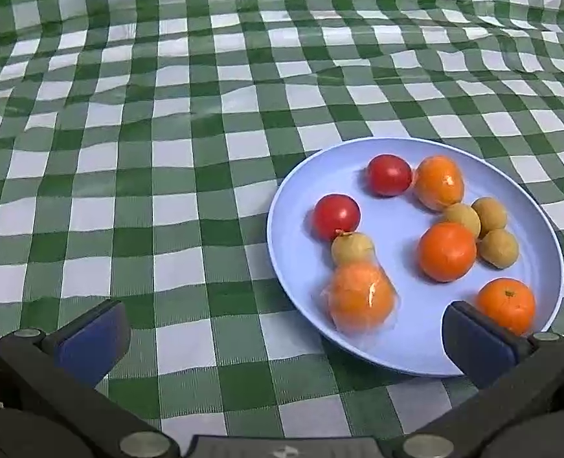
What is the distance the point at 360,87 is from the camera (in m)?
0.456

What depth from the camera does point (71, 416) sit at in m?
0.066

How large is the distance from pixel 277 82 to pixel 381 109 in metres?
0.105

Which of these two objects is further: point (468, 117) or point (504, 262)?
point (468, 117)

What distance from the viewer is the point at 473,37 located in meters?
0.531

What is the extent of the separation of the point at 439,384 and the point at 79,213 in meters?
0.269

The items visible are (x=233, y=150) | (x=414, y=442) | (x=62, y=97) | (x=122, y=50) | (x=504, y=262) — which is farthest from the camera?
(x=122, y=50)

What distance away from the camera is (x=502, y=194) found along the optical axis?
340mm

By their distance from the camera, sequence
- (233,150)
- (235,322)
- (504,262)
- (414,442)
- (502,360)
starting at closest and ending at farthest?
(414,442) < (502,360) < (235,322) < (504,262) < (233,150)

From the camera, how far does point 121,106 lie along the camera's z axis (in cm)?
41.8

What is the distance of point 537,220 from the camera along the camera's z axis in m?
0.315

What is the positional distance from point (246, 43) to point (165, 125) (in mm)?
162

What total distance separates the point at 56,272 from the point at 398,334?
0.729ft

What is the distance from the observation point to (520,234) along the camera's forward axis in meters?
0.321

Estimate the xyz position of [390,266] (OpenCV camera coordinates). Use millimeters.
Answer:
(71, 25, 313)

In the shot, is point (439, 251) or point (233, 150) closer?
point (439, 251)

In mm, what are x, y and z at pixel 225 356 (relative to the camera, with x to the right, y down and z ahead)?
(-32, 72, 263)

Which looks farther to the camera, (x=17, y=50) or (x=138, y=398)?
(x=17, y=50)

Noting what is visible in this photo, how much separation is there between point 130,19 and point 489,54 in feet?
1.450

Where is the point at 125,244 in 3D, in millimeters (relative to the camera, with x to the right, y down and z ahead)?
(-107, 12, 320)

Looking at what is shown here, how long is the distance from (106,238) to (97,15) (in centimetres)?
34.4

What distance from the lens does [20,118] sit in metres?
0.399

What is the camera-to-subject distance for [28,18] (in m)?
0.493
